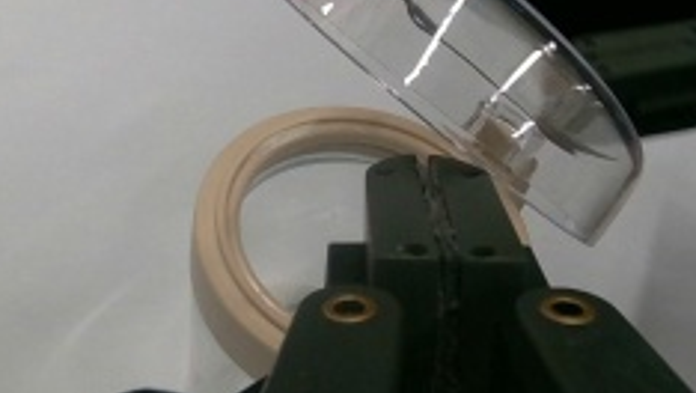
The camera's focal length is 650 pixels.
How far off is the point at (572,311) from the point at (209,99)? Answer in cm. They're about 25cm apart.
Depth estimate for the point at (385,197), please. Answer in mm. Close to 106mm.
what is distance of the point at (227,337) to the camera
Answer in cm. Somewhere near 14cm.
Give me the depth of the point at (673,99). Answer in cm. 16cm.
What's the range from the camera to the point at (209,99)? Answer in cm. I'd say 30cm.
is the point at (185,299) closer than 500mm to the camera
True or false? true
